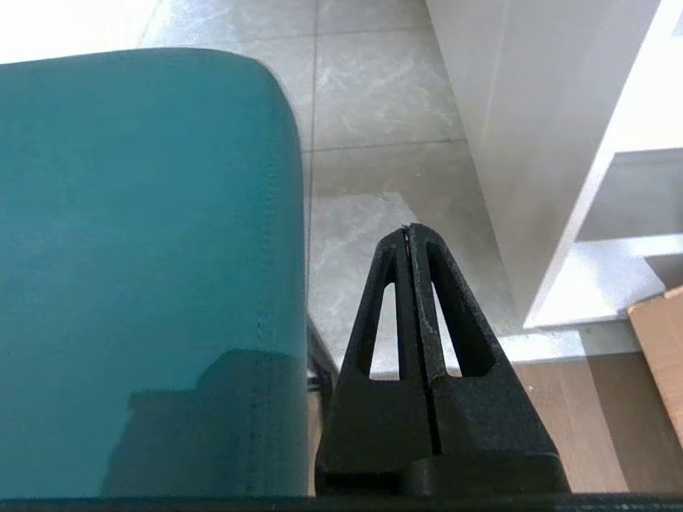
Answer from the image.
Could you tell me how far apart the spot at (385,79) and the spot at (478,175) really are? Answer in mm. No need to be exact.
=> Around 486 millimetres.
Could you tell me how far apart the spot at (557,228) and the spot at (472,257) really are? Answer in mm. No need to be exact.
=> Around 280 millimetres.
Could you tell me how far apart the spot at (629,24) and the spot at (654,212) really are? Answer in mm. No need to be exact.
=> Around 472 millimetres.
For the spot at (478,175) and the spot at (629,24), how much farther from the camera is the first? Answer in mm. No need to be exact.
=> Around 603 millimetres.
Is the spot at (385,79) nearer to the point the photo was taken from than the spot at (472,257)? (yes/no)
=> No.
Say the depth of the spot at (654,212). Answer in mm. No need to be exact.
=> Around 808 millimetres.
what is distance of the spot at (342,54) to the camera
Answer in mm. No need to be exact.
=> Around 1452 millimetres.
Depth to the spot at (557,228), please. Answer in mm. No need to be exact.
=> Around 655 millimetres.
